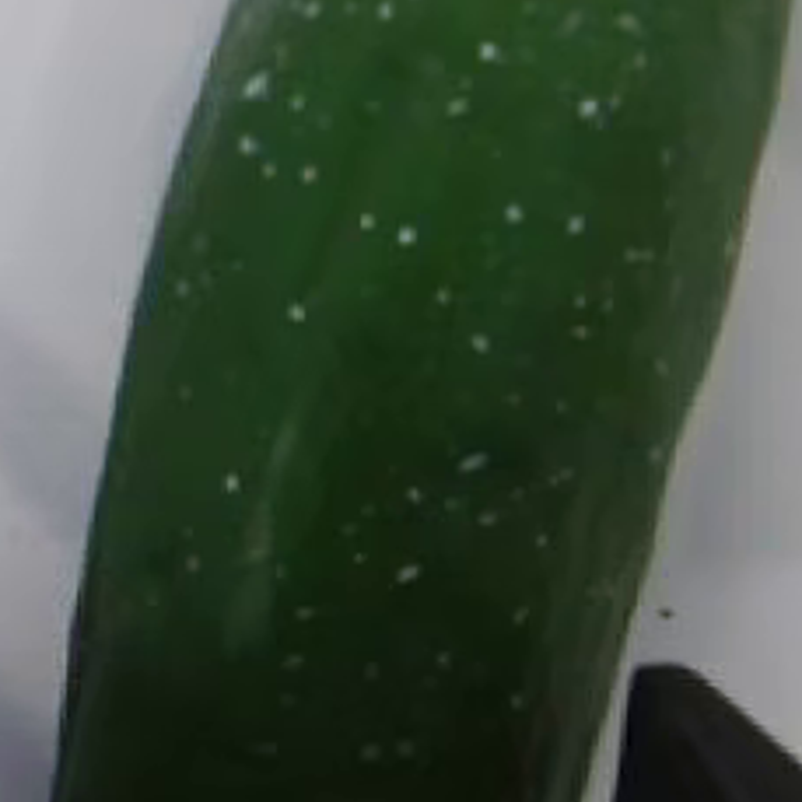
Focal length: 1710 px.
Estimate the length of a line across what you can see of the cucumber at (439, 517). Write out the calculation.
Actual size ~ 4.4 cm
Endpoints: (113, 436), (643, 568)
Apparent size = sqrt((643 - 113)**2 + (568 - 436)**2) = 546 px
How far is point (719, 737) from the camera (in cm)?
10.4
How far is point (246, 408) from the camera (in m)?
0.13
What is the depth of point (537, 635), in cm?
13.0
